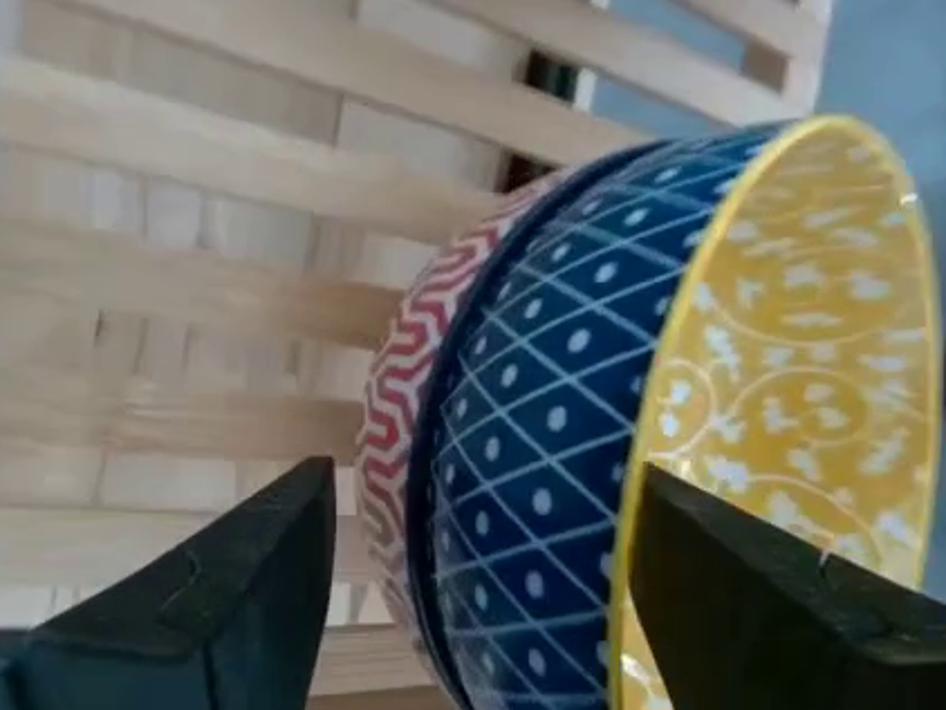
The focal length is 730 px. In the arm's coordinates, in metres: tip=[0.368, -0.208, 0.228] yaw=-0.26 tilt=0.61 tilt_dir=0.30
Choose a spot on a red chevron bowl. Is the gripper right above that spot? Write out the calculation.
Red chevron bowl: pixel (420, 321)
Spot straight below the gripper: (484, 491)
Gap right in the picture ≈ -0.003 m
Gap up in the picture ≈ 0.025 m
Picture right, in the arm's axes = (cos(yaw), sin(yaw)) = (cos(-0.26), sin(-0.26)) = (0.966, -0.257)
Picture up, in the arm's axes = (-sin(yaw), cos(yaw)) = (0.257, 0.966)
Move = gap right × picture right + gap up × picture up = -0.003 × (0.966, -0.257) + 0.025 × (0.257, 0.966) = (0.004, 0.025) m
Goal = tip + move = (0.368, -0.208) + (0.004, 0.025) = (0.372, -0.183) m
Distance to move = √(0.004² + 0.025²) = 0.025 m
Lined up (within 0.02 m)? 0.025 ≥ 0.02, so no
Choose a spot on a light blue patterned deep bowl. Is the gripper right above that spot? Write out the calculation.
Light blue patterned deep bowl: pixel (545, 355)
Spot straight below the gripper: (484, 491)
Gap right in the picture ≈ 0.000 m
Gap up in the picture ≈ 0.021 m
Picture right, in the arm's axes = (cos(yaw), sin(yaw)) = (cos(-0.26), sin(-0.26)) = (0.966, -0.257)
Picture up, in the arm's axes = (-sin(yaw), cos(yaw)) = (0.257, 0.966)
Move = gap right × picture right + gap up × picture up = 0.000 × (0.966, -0.257) + 0.021 × (0.257, 0.966) = (0.005, 0.020) m
Goal = tip + move = (0.368, -0.208) + (0.005, 0.020) = (0.373, -0.188) m
Distance to move = √(0.005² + 0.020²) = 0.021 m
Lined up (within 0.02 m)? 0.021 ≥ 0.02, so no
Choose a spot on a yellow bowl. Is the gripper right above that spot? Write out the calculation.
Yellow bowl: pixel (790, 417)
Spot straight below the gripper: (484, 491)
Gap right in the picture ≈ 0.094 m
Gap up in the picture ≈ 0.005 m
Picture right, in the arm's axes = (cos(yaw), sin(yaw)) = (cos(-0.26), sin(-0.26)) = (0.966, -0.257)
Picture up, in the arm's axes = (-sin(yaw), cos(yaw)) = (0.257, 0.966)
Move = gap right × picture right + gap up × picture up = 0.094 × (0.966, -0.257) + 0.005 × (0.257, 0.966) = (0.092, -0.019) m
Goal = tip + move = (0.368, -0.208) + (0.092, -0.019) = (0.460, -0.227) m
Distance to move = √(0.092² + (-0.019)²) = 0.094 m
Lined up (within 0.02 m)? 0.094 ≥ 0.02, so no
